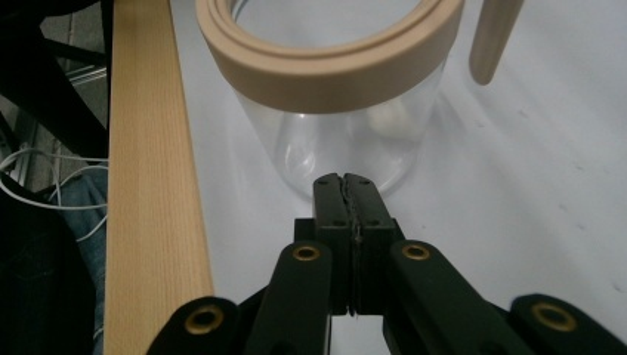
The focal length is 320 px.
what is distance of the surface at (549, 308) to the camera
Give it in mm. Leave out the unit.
56

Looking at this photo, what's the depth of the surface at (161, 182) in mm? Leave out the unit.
204

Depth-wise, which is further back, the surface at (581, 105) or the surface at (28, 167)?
surface at (28, 167)

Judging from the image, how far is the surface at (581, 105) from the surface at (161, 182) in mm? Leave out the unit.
243

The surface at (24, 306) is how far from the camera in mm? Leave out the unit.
187

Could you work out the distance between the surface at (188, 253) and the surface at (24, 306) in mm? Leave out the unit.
105

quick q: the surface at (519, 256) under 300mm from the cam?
Yes.

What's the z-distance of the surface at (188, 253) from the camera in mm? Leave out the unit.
179

